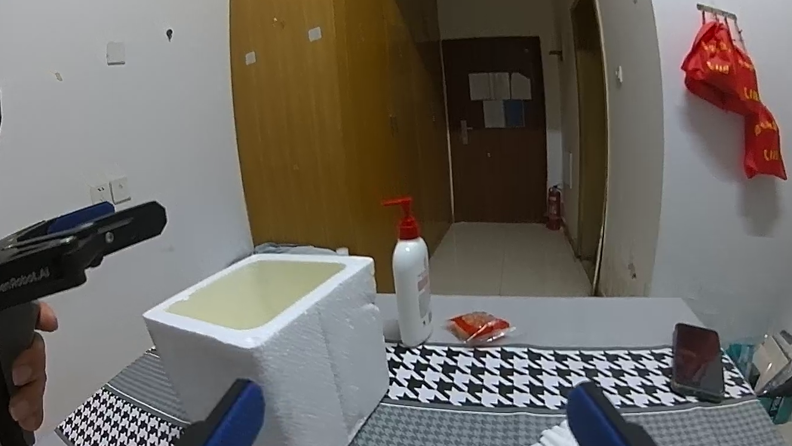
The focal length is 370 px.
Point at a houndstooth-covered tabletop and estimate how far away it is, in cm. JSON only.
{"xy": [473, 390], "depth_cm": 41.1}
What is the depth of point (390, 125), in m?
2.022
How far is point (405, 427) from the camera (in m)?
0.364
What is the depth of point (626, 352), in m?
0.433
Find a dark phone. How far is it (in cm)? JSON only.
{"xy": [696, 360], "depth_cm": 36.9}
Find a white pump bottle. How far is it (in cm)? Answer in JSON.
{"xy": [412, 289], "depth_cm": 47.6}
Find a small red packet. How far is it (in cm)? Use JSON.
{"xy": [479, 326], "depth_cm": 49.9}
